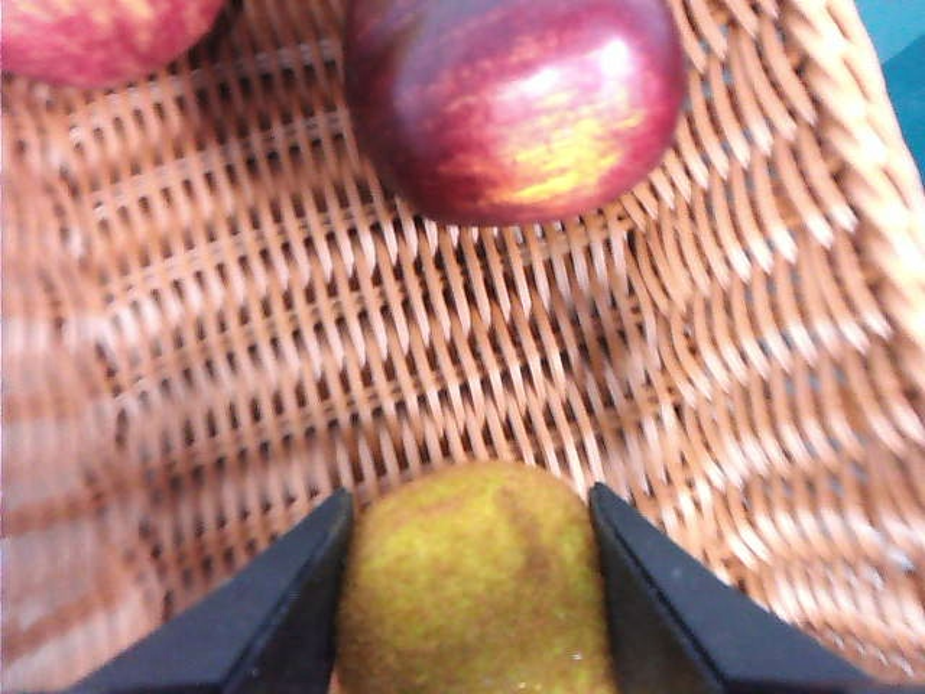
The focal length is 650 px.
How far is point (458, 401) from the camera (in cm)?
15.9
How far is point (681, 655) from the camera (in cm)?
7.7
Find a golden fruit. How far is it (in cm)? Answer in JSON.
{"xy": [473, 586], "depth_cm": 9.6}
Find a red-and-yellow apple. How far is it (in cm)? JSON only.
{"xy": [513, 101], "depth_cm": 11.2}
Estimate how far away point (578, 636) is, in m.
0.097
